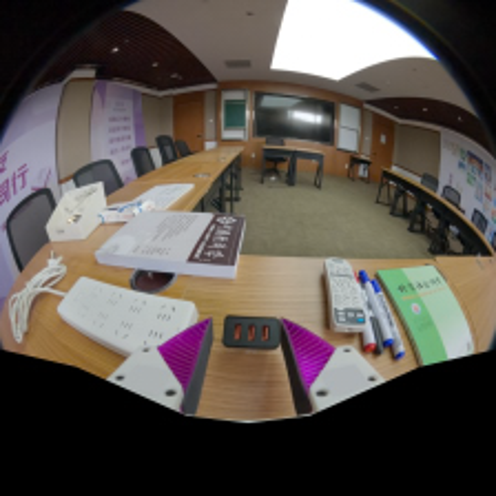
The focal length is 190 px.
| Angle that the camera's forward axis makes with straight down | 57 deg |
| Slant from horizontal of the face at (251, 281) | 0 deg |
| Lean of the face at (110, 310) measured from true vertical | 90 deg |
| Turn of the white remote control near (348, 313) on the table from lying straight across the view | 79 deg |
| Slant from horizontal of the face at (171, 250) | 2 deg |
